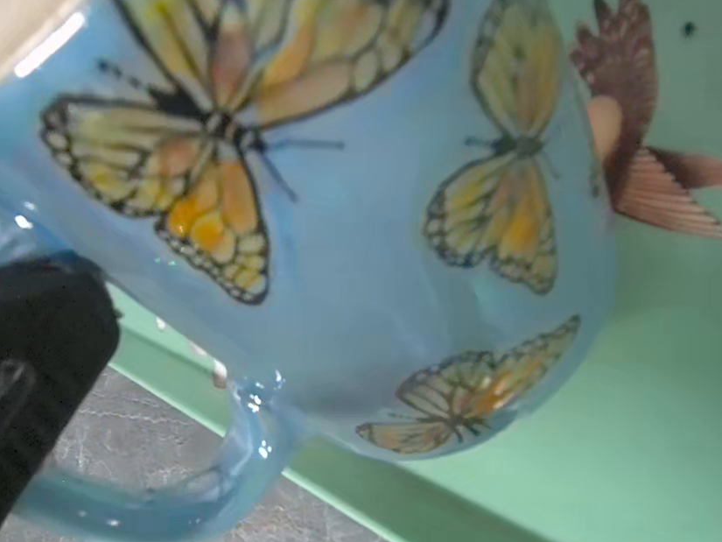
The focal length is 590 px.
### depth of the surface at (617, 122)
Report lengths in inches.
In this image, the depth of the surface at (617, 122) is roughly 6.3 inches.

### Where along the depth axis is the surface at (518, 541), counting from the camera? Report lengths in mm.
In camera coordinates, the surface at (518, 541) has a depth of 154 millimetres.

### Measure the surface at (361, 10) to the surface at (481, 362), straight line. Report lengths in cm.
The straight-line distance between the surface at (361, 10) and the surface at (481, 362) is 5.7 centimetres.

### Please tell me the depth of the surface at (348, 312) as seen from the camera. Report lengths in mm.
The depth of the surface at (348, 312) is 86 millimetres.

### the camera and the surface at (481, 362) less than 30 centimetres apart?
yes

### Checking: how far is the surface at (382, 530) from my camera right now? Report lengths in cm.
In this image, the depth of the surface at (382, 530) is roughly 15.9 centimetres.

